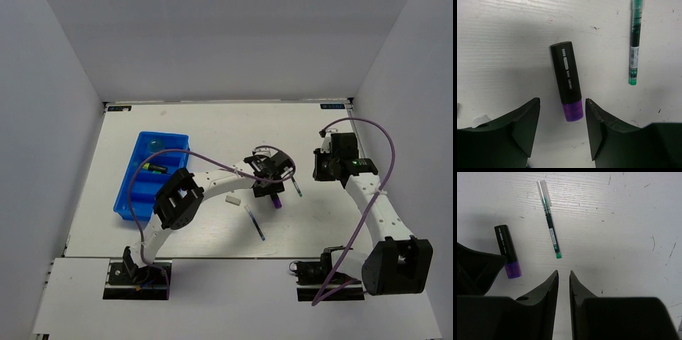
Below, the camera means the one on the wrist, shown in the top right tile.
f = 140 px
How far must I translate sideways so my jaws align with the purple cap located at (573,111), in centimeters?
Right: 1.4cm
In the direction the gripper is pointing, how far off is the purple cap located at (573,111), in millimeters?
7mm
